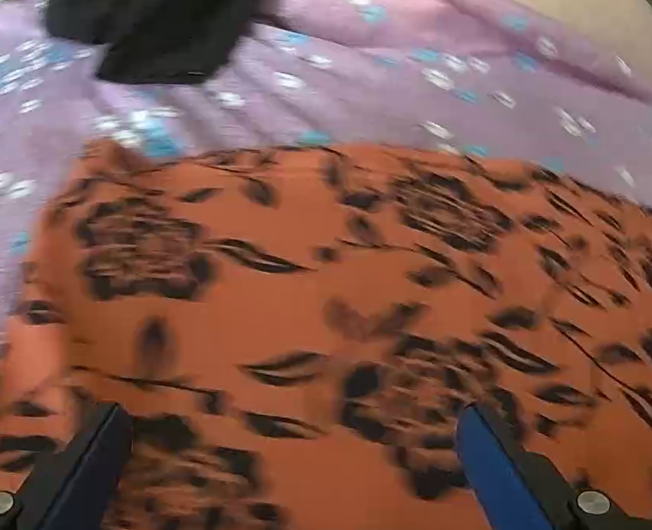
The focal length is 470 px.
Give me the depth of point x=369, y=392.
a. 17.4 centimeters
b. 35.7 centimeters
a
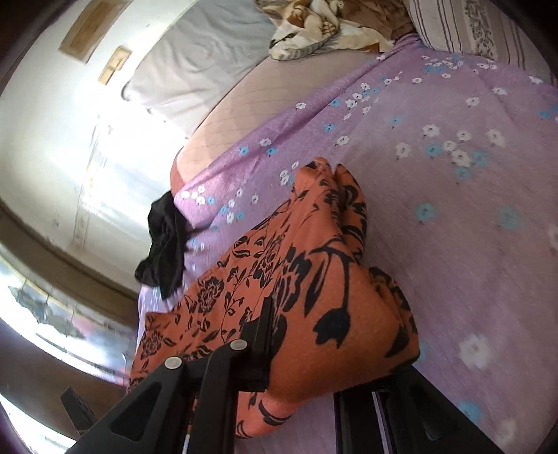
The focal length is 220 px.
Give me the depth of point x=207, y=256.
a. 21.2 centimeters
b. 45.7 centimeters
b
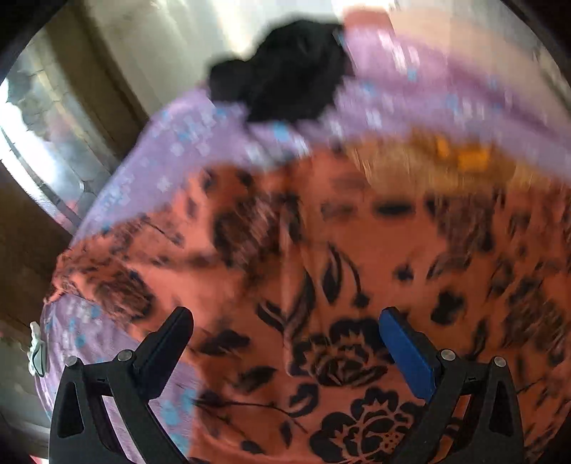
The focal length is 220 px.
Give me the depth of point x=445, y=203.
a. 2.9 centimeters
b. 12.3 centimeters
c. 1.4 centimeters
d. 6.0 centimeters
b
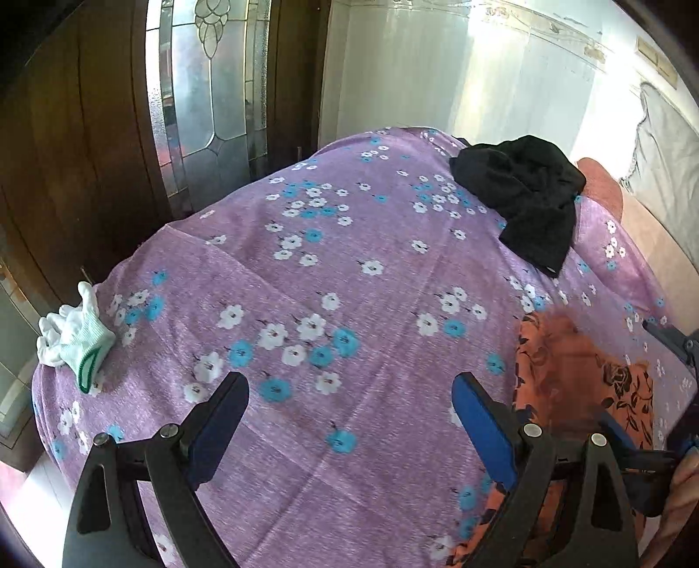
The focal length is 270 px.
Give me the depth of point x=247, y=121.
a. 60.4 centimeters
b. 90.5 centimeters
a
